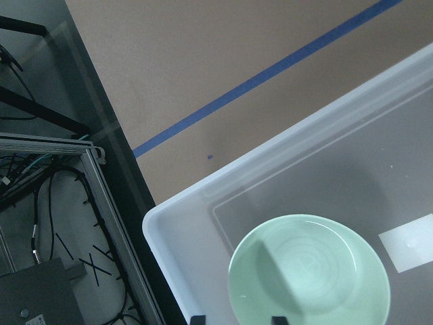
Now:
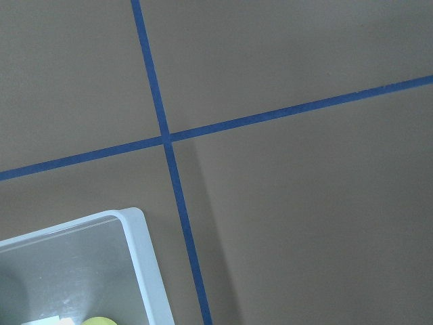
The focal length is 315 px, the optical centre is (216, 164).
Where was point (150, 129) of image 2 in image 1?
out of view
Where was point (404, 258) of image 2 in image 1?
out of view
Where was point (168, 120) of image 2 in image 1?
out of view
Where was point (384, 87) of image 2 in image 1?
out of view
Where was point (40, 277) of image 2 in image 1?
[390, 166]
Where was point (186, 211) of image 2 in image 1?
out of view
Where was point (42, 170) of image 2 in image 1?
[355, 28]
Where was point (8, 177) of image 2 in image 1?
[310, 51]
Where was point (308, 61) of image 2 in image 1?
out of view
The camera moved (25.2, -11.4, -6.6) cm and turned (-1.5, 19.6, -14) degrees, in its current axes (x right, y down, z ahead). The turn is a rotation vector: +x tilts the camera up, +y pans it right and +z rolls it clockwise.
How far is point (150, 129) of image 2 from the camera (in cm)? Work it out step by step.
In image 1: out of view, so can't triangulate
Depth ~ 37.0 cm
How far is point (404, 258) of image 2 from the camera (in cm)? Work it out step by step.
In image 1: out of view, so can't triangulate
Depth ~ 37.5 cm
